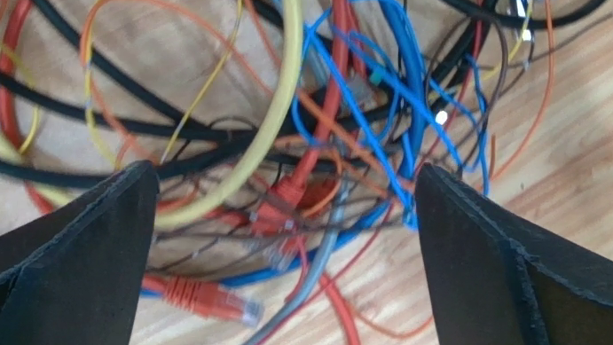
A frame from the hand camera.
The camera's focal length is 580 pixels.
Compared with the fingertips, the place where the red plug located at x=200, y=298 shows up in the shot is lower.
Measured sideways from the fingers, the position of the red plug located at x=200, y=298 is 0.038 metres left.
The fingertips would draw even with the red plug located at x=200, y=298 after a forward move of 0.015 metres.
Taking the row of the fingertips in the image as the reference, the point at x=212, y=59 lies above it.
